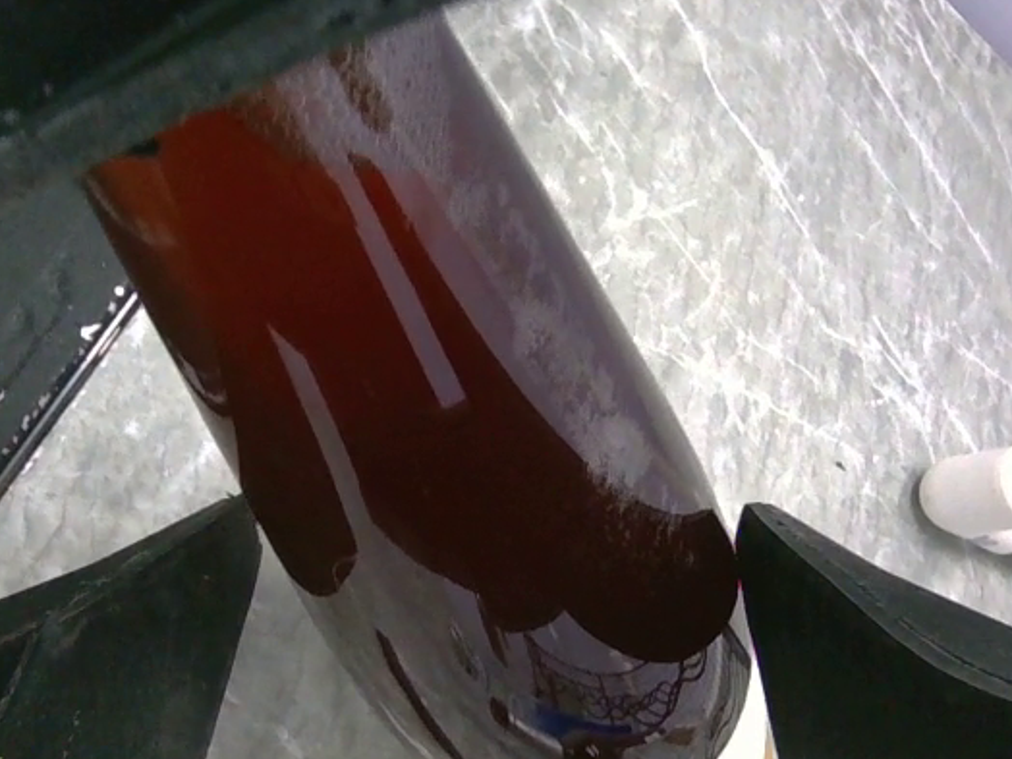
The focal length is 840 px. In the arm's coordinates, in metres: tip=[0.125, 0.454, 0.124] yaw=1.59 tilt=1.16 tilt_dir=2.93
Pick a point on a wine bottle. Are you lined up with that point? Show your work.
Wine bottle: at (439, 416)
Where the gripper would land if lowered vertically: (492, 522)
Offset right in the picture ≈ -0.032 m
Offset up in the picture ≈ 0.004 m
Picture right, in the arm's axes = (cos(yaw), sin(yaw)) = (cos(1.59), sin(1.59)) = (-0.019, 1.000)
Picture up, in the arm's axes = (-sin(yaw), cos(yaw)) = (-1.000, -0.019)
Move = offset right × picture right + offset up × picture up = -0.032 × (-0.019, 1.000) + 0.004 × (-1.000, -0.019) = (-0.003, -0.032) m
Goal = tip + move = (0.125, 0.454) + (-0.003, -0.032) = (0.122, 0.422) m
Length of the move = √((-0.003)² + (-0.032)²) = 0.032 m
Lined up (within 0.02 m)? 0.032 ≥ 0.02, so no
